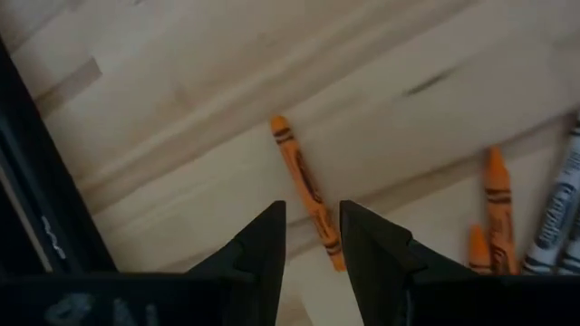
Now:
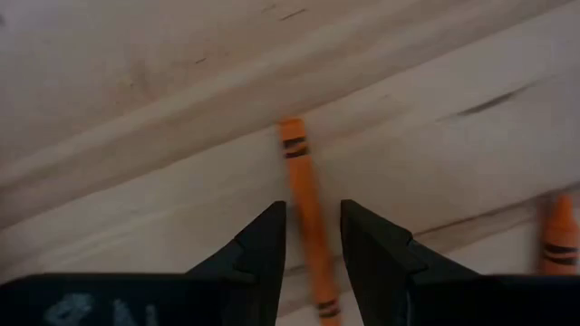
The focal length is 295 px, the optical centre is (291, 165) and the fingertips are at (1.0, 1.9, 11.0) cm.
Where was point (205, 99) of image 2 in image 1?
[221, 107]
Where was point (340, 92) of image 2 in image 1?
[312, 91]
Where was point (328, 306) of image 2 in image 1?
[333, 246]
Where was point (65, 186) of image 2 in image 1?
[140, 176]
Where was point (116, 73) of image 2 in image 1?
[164, 95]
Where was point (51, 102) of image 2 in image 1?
[128, 120]
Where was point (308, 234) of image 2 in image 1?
[304, 194]
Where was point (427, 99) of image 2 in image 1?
[378, 86]
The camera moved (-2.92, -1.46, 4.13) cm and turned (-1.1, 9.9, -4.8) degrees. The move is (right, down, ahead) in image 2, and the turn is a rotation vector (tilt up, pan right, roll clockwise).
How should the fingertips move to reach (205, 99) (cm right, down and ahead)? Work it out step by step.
Match in image 1: (221, 107)
Lens distortion: small
Corrected for the turn = (221, 107) rotated by (1.1, -9.9, 4.8) degrees = (170, 89)
Parallax in x = 170 - 205 = -35 px
Pixels from centre = 170 - 291 = -121 px
Depth = (focal length * move right - pixels from centre * move ahead) / parallax = (295 * (-2.92) - (-121) * 4.13) / (-35) = (-861.4 - (-499.73)) / (-35) = -361.67 / (-35) = 10.3 cm
Right of the camera = (x - centre x) * depth / focal length = (205 - 291) * 10.3 / 295 = -3.0 cm
Down from the camera = (y - centre y) * depth / focal length = (99 - 165) * 10.3 / 295 = -2.3 cm
Offset = (right, down, depth) - fingertips = (-3.0, -2.3, 10.3) - (1.0, 1.9, 11.0) = (-4.0, -4.2, -0.7) cm
Would the fingertips close on that exact spot? no
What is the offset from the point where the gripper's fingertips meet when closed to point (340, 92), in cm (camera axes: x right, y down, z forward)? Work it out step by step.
Match in image 1: (312, 91)
Lens distortion: small
Corrected for the turn = (312, 91) rotated by (1.1, -9.9, 4.8) degrees = (267, 85)
Parallax in x = 267 - 340 = -73 px
Pixels from centre = 267 - 291 = -24 px
Depth = (focal length * move right - pixels from centre * move ahead) / parallax = (295 * (-2.92) - (-24) * 4.13) / (-73) = (-861.4 - (-99.12)) / (-73) = -762.28 / (-73) = 10.4 cm
Right of the camera = (x - centre x) * depth / focal length = (340 - 291) * 10.4 / 295 = 1.7 cm
Down from the camera = (y - centre y) * depth / focal length = (92 - 165) * 10.4 / 295 = -2.6 cm
Offset = (right, down, depth) - fingertips = (1.7, -2.6, 10.4) - (1.0, 1.9, 11.0) = (0.7, -4.5, -0.6) cm
Would the fingertips close on that exact spot? no
